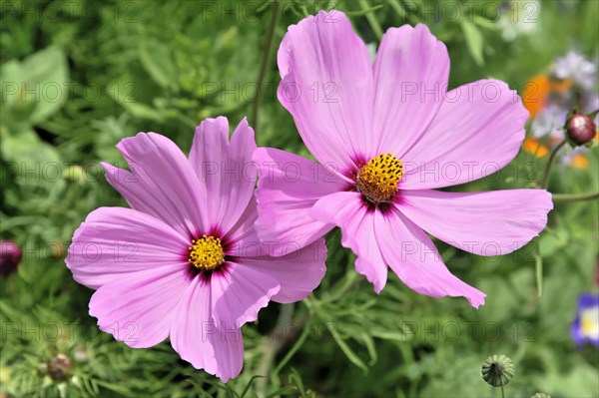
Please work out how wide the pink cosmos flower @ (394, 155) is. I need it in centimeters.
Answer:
Something like 7.6 cm.
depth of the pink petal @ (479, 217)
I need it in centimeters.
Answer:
Its depth is about 26.1 cm.
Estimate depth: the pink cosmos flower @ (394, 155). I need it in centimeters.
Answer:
Roughly 27.2 cm from the viewpoint.
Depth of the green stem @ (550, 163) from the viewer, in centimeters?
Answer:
Roughly 29.1 cm.
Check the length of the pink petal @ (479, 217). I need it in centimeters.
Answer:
Somewhere around 3.5 cm.
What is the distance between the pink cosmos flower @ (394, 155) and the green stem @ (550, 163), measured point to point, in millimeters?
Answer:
Straight line: 49 mm.
